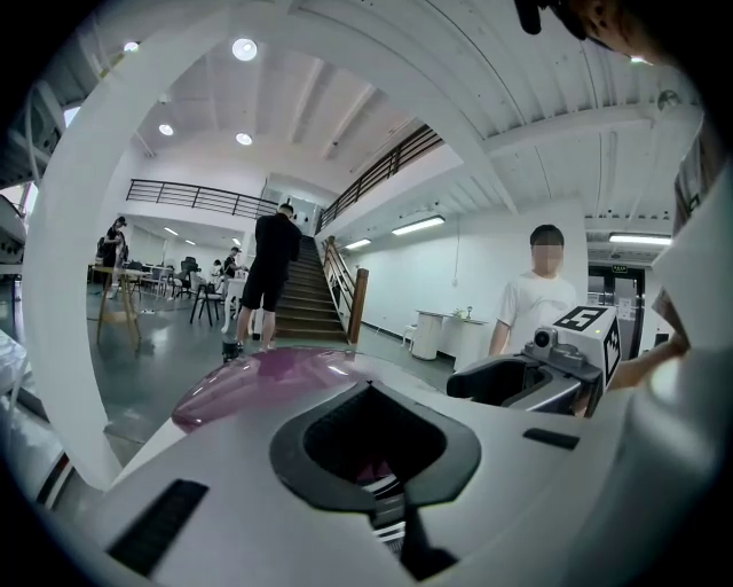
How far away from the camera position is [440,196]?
95.72 inches

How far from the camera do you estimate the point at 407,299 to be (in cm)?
367.7

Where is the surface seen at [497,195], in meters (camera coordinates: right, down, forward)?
(1.943, -1.482, 1.963)

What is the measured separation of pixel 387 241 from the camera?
175.29 inches

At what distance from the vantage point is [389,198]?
8.078ft

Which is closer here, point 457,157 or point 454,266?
point 457,157

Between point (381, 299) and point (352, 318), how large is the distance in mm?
1647

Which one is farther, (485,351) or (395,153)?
(395,153)

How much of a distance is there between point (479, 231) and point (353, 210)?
2487 millimetres

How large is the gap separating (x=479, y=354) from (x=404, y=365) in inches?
44.64

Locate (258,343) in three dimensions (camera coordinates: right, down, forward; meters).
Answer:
(-1.370, 0.605, 1.968)

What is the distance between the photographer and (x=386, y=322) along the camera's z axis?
4.13m

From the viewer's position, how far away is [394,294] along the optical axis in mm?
4017

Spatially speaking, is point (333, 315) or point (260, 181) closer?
point (333, 315)

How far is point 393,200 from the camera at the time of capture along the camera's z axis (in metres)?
2.45

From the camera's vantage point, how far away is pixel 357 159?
579.9cm

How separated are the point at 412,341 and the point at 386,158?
354.7 cm
